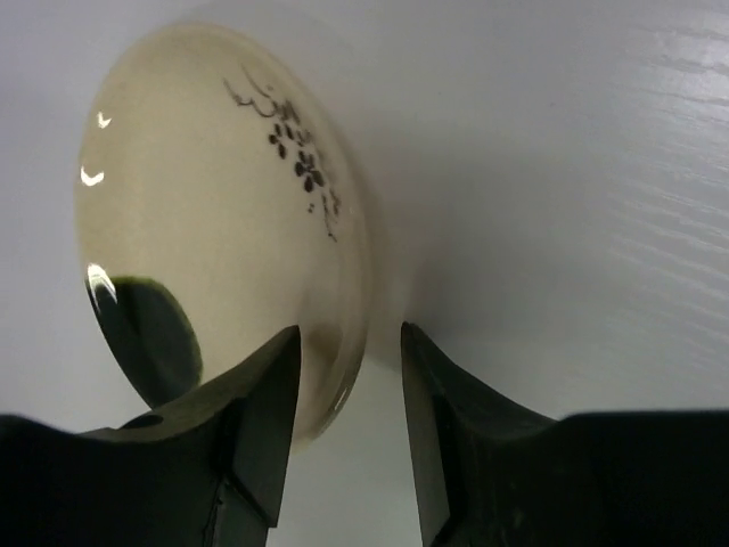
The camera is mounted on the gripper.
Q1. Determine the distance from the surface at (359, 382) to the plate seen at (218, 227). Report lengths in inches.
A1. Around 2.9 inches

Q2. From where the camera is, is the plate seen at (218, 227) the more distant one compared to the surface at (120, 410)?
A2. No

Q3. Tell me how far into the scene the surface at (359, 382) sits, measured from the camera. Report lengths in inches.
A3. Around 6.0 inches

